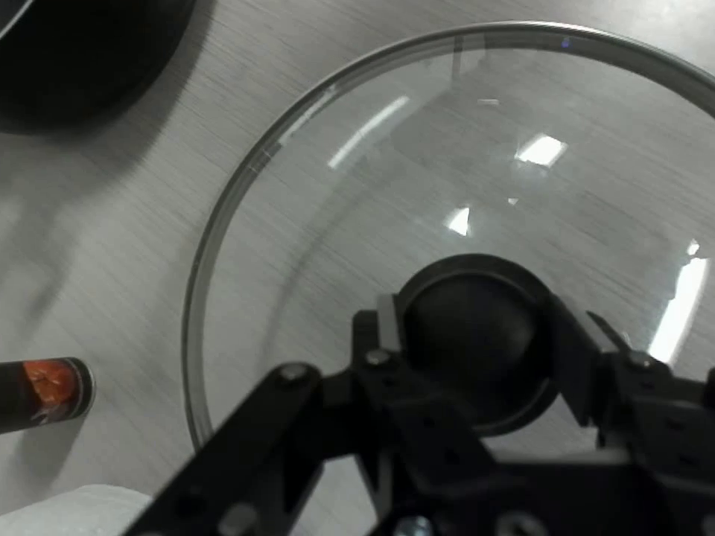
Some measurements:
- Please compute the straight-line distance between the surface at (476, 409) and the surface at (43, 325). Roughly is fine. Don't use digits.
- thirty-four centimetres
- Find a dark spice jar and give the pixel.
- (16, 398)
- Looking from the camera, how much further away is the surface at (156, 57) than the surface at (706, 272)? Roughly is fine. Don't use digits.
- eleven centimetres
- Find the lid and give the pixel.
- (600, 193)
